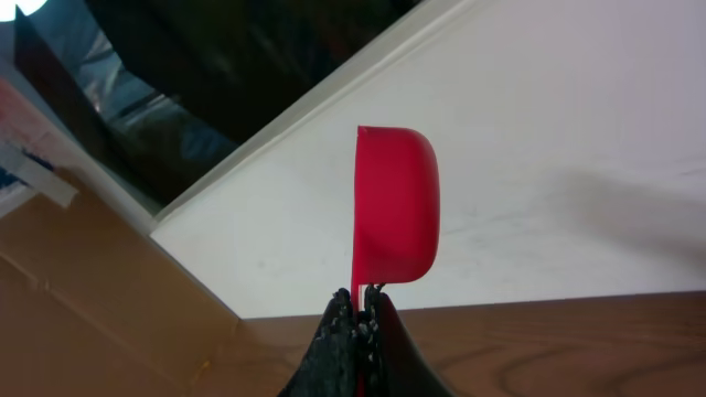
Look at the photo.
### Tell me: the spot at pixel column 399, row 266 or the spot at pixel column 148, row 190, which is nearer the camera?
the spot at pixel column 399, row 266

### How do the spot at pixel column 535, row 174 and the spot at pixel column 164, row 354 compare, which is closer to the camera?
the spot at pixel column 535, row 174

### Report the depth value at the spot at pixel column 601, row 329.
roughly 38.3 centimetres

